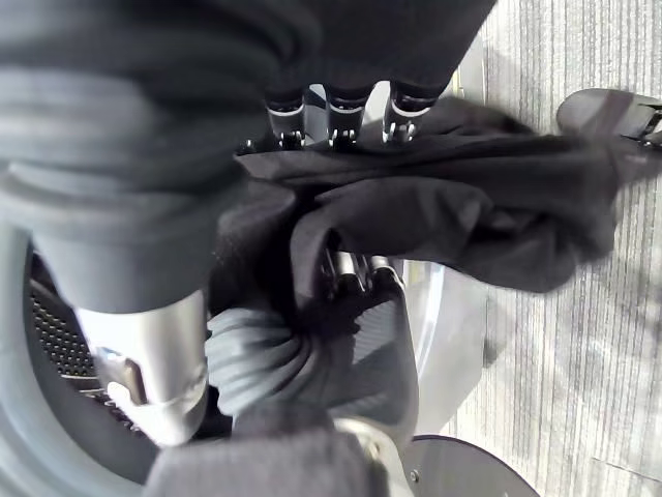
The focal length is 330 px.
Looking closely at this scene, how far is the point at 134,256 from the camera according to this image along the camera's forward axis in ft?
0.235

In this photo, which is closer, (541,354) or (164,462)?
(164,462)

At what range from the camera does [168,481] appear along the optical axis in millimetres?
62

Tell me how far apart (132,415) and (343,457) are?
43mm

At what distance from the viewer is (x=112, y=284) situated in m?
0.074

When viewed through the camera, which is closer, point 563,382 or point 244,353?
point 244,353

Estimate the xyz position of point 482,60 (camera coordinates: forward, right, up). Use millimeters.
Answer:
(483, 247, 299)

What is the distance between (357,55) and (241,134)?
3.5cm

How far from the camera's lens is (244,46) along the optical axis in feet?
0.178

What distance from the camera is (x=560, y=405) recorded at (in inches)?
21.26

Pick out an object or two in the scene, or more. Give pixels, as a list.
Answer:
- perforated drum [56,343]
- dark garment [446,223]

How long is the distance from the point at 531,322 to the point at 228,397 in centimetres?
60.7

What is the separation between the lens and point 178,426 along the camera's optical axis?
63 millimetres

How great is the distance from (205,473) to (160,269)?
0.044m

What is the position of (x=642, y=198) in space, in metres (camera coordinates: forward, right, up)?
(0.420, 0.426, 0.085)

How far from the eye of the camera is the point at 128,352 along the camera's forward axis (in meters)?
0.084

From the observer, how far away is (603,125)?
42.2 centimetres

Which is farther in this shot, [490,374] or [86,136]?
[490,374]
